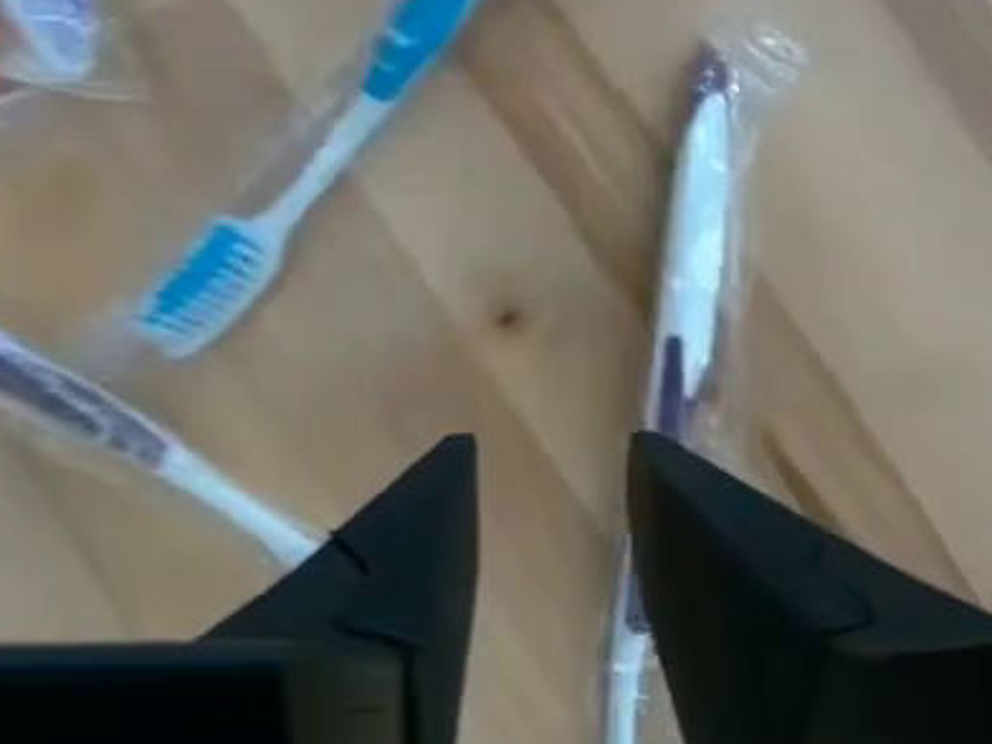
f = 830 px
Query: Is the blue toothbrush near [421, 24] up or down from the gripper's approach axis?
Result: Up.
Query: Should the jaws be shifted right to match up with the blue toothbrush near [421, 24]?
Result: No.
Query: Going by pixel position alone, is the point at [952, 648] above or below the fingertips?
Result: Below.
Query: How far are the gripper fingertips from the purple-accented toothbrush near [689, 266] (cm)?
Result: Around 7.0 cm.
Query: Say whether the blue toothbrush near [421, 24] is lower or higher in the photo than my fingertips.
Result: Higher.
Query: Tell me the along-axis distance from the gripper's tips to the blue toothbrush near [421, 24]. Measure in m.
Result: Around 0.073 m.
